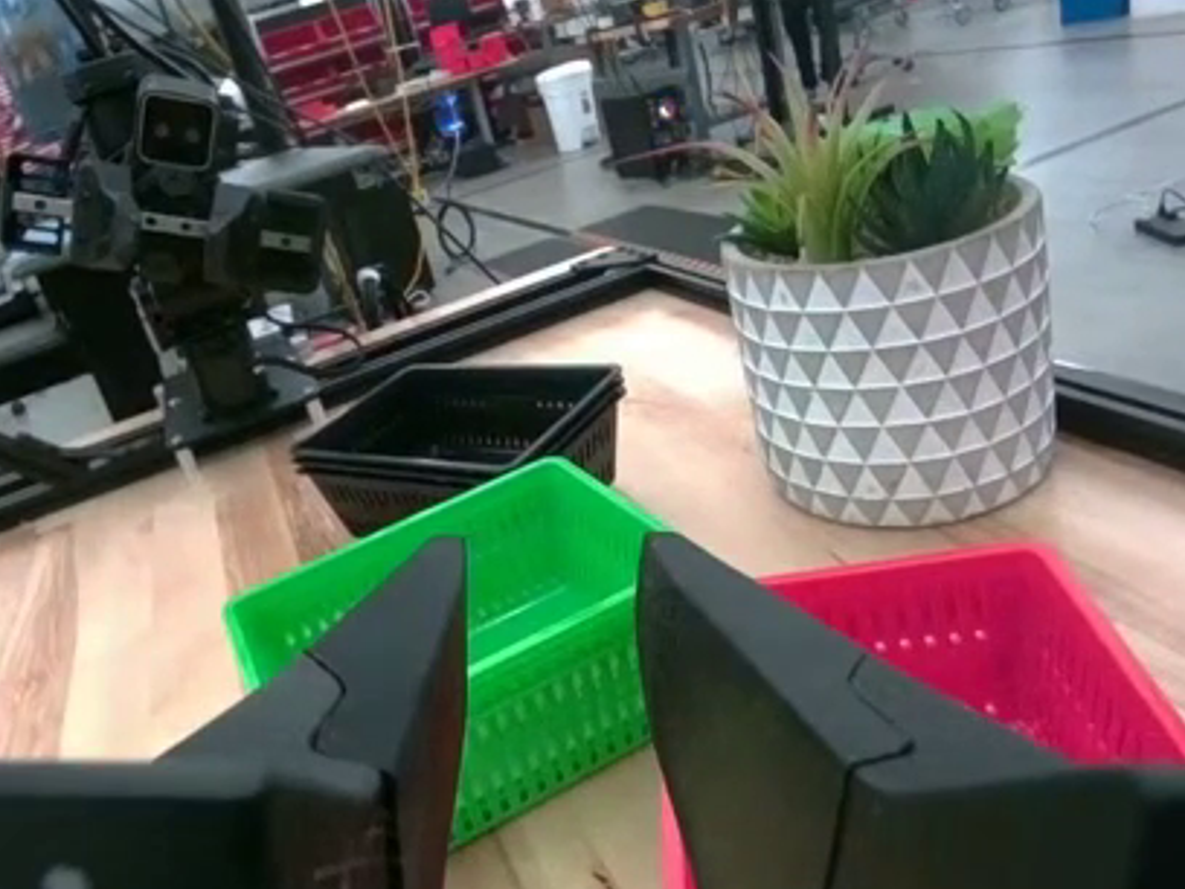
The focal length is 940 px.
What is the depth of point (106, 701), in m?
0.500
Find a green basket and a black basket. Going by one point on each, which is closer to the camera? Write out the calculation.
Green basket: pixel (553, 530), depth ≈ 42.4 cm
Black basket: pixel (379, 486), depth ≈ 52.8 cm
Comparison: 42.4 < 52.8
Answer: green basket
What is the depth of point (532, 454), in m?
0.475
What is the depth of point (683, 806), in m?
0.087
